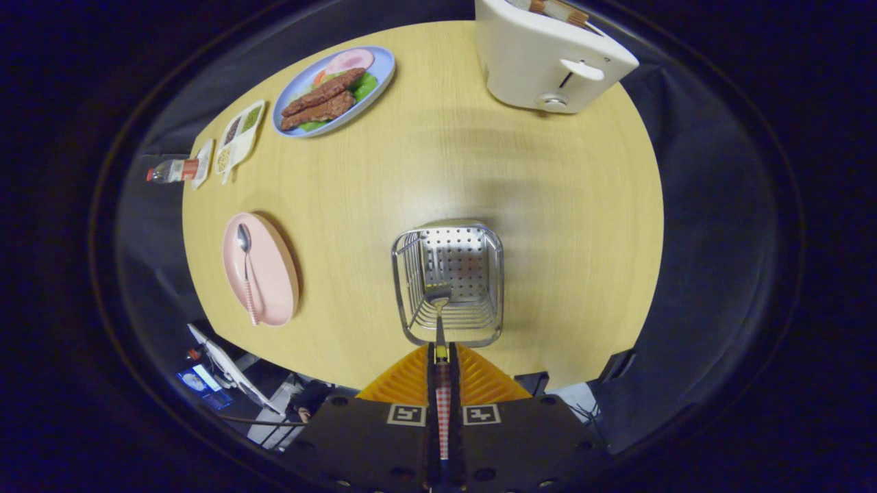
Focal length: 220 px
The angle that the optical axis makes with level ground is 78 degrees.
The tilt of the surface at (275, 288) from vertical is 88 degrees.
